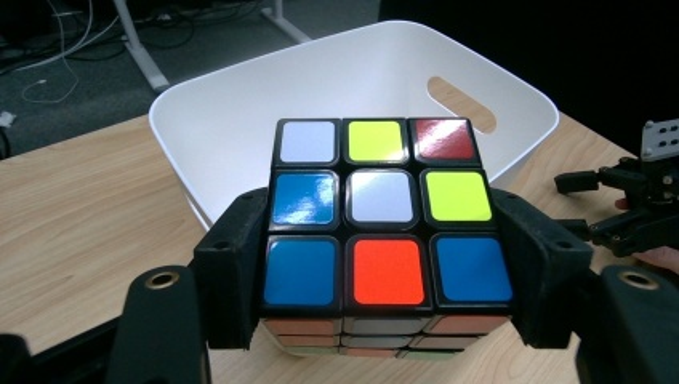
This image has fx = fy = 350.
### please estimate depth for the bin at (233,120)
Give it in cm. Not visible? Then just say "N/A".
It's roughly 27.8 centimeters from the lens.

### Can you see whether the point at (16,304) or the cube at (388,213) is farther from the camera? Not visible? Then just say "N/A".
The point at (16,304).

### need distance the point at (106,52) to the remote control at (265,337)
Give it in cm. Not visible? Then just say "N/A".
N/A

